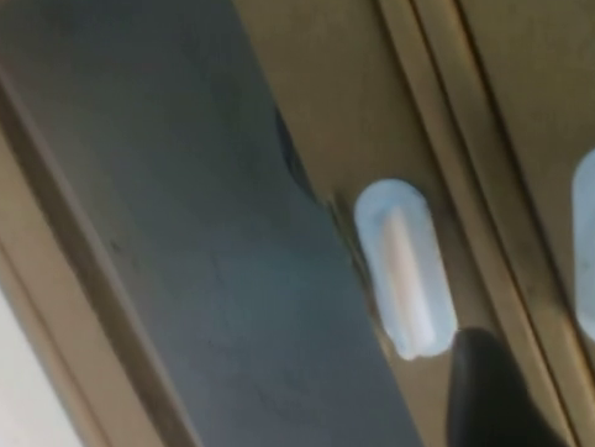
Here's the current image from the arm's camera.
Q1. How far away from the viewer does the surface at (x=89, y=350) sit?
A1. Maybe 21.9 cm.

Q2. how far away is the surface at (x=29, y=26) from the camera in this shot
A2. Looks like 19.0 cm.

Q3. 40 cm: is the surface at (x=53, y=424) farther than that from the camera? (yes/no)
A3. No

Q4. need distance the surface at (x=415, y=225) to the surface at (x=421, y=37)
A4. 3.7 cm or so.

